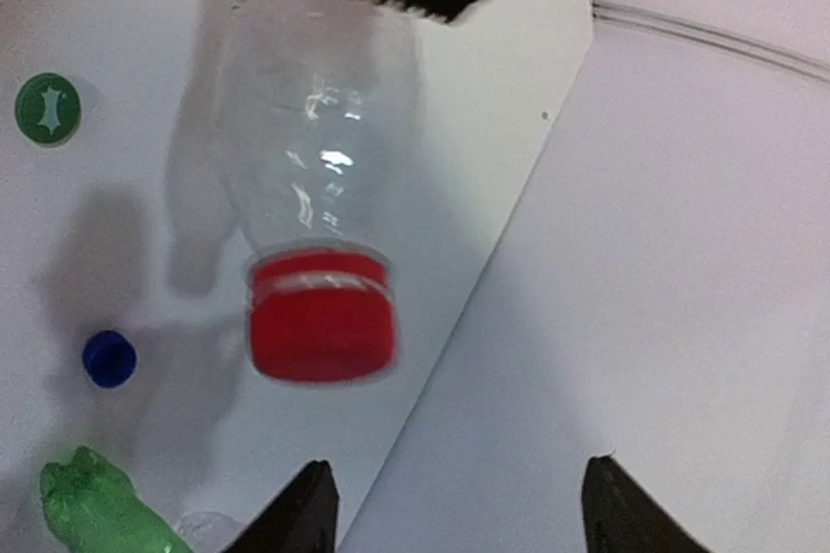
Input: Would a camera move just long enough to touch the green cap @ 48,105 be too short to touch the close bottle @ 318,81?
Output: no
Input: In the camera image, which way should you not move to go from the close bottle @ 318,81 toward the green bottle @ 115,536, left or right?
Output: right
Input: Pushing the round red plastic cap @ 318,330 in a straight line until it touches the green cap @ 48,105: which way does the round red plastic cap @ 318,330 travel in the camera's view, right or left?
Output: left
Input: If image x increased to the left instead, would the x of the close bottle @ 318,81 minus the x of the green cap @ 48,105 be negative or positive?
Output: negative
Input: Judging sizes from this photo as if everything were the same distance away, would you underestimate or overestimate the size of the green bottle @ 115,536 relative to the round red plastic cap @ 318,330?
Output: underestimate
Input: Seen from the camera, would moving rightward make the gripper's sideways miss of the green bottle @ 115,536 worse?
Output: yes
